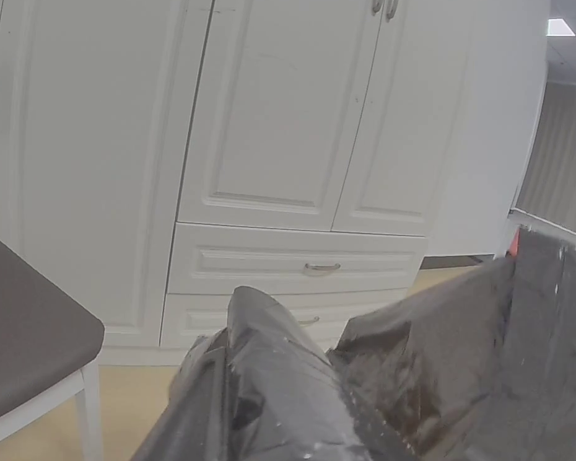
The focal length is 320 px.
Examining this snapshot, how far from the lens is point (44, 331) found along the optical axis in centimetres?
28.4

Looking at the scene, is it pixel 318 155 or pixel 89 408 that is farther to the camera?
pixel 318 155

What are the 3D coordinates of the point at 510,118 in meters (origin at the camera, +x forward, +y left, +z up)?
(1.907, -1.534, 0.702)

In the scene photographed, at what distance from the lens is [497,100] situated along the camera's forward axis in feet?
5.842

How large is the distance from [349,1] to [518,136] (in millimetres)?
2063

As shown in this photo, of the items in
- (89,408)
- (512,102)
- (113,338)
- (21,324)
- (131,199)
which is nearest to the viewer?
(21,324)

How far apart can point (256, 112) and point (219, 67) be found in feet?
0.393

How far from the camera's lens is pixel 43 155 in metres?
0.489

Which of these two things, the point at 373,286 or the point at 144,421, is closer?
the point at 144,421

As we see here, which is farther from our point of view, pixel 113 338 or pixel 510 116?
pixel 510 116

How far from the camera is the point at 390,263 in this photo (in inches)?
39.18

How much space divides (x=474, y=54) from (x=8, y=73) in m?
1.185

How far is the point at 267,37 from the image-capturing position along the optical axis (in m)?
0.580

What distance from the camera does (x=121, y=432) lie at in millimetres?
602

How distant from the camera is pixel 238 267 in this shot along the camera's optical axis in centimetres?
77.2

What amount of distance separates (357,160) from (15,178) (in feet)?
2.542

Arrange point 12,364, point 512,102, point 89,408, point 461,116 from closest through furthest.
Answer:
point 12,364, point 89,408, point 461,116, point 512,102

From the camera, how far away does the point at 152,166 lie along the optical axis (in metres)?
0.591

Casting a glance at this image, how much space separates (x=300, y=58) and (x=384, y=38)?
0.241 meters

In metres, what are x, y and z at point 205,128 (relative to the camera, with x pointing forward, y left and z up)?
(0.605, 0.163, 0.203)

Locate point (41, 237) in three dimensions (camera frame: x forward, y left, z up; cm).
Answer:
(54.8, 50.6, -2.6)

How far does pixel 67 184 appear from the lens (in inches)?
20.93

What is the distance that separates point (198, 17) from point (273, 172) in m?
0.363
